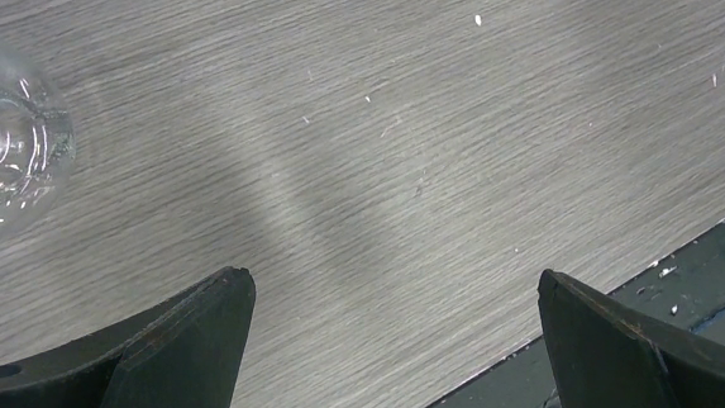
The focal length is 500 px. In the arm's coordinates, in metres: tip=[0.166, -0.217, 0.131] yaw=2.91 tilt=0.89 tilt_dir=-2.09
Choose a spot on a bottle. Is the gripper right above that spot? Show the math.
Bottle: at (38, 142)
Going straight down, the gripper lands at: (321, 248)
Offset right in the image ≈ -0.124 m
Offset up in the image ≈ 0.051 m
Image right, in the arm's axes = (cos(yaw), sin(yaw)) = (cos(2.91), sin(2.91)) = (-0.973, 0.230)
Image up, in the arm's axes = (-sin(yaw), cos(yaw)) = (-0.230, -0.973)
Move = offset right × image right + offset up × image up = -0.124 × (-0.973, 0.230) + 0.051 × (-0.230, -0.973) = (0.109, -0.078) m
New position = tip + move = (0.166, -0.217) + (0.109, -0.078) = (0.275, -0.295) m
Length of the move = √(0.109² + (-0.078)²) = 0.134 m
Lined up (within 0.02 m)? 0.134 ≥ 0.02, so no
